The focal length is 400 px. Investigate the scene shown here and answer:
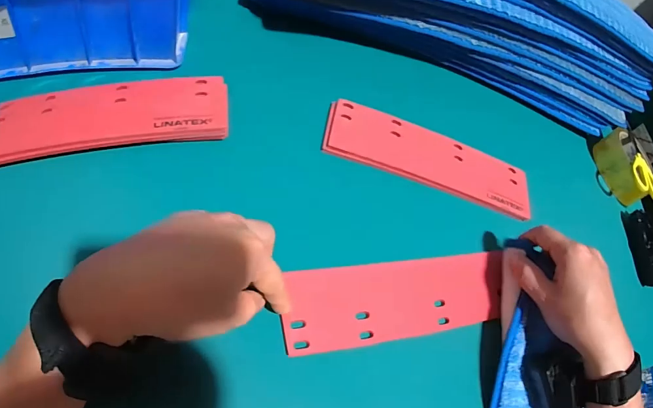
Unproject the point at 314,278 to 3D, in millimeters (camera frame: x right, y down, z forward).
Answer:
(-9, 57, 303)

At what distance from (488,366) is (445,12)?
35.5 centimetres

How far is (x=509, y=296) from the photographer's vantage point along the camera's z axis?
1.033ft

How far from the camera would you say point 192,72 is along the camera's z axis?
0.363m

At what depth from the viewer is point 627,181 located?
455mm

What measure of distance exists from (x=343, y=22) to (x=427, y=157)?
0.558ft

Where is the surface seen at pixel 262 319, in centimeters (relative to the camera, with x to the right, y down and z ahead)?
(-4.5, 8.1, 27.4)

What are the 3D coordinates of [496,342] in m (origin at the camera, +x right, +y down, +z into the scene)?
(0.150, 0.116, 0.313)

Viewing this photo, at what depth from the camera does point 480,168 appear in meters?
0.394

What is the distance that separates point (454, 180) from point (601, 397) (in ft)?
0.772

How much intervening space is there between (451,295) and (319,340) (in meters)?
0.124

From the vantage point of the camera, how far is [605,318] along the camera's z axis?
237 mm

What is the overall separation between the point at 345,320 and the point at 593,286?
192mm

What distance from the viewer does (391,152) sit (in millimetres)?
366

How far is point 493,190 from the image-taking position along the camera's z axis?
383mm

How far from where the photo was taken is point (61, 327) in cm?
14.8

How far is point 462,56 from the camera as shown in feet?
1.433

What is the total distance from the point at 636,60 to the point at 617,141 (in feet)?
0.419

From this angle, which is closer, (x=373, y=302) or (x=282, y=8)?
(x=373, y=302)
